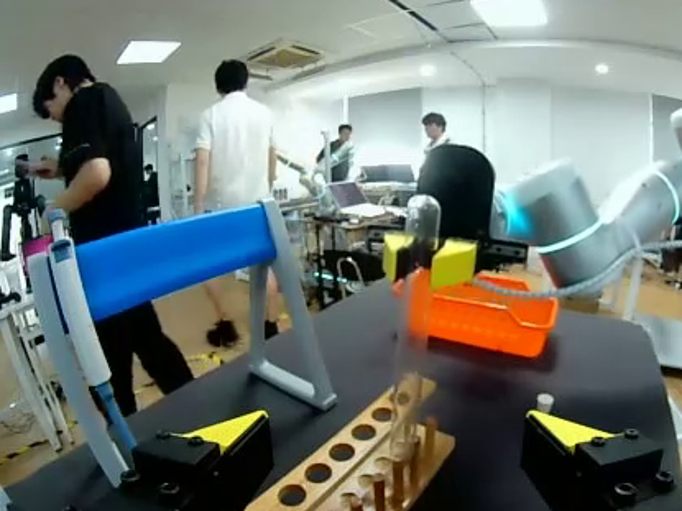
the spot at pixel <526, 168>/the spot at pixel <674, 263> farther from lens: spot at pixel <526, 168>
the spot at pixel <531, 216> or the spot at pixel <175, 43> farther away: spot at pixel <175, 43>
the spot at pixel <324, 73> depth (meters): 4.36
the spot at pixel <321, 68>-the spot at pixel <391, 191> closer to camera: spot at pixel <321, 68>
